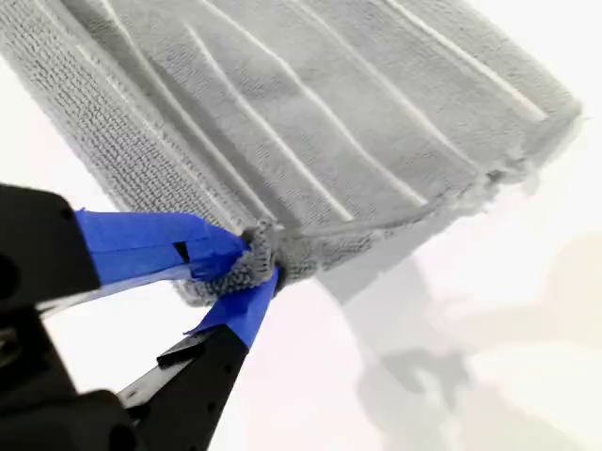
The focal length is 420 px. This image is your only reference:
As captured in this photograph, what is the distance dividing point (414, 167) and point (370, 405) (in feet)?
0.397

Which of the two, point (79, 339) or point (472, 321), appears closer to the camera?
point (472, 321)

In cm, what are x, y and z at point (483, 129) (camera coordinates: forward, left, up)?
(18.0, -7.6, 4.0)

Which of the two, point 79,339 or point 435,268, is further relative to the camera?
point 79,339

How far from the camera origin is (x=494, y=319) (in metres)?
0.193

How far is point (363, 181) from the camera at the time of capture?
196mm

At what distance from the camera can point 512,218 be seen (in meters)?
0.181

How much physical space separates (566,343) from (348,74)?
15.4 centimetres

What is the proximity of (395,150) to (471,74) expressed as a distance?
0.144 feet

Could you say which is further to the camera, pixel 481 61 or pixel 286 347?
pixel 286 347

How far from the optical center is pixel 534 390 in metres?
0.187

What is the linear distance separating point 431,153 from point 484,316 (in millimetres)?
78

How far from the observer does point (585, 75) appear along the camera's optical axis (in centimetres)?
15.8

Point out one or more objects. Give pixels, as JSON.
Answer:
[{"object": "striped towel", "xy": [310, 121]}]

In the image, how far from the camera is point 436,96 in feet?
0.618

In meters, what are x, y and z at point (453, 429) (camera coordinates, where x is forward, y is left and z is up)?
(0.199, -0.070, -0.096)

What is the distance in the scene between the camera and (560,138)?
0.167 metres

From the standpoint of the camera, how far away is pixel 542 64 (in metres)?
0.165
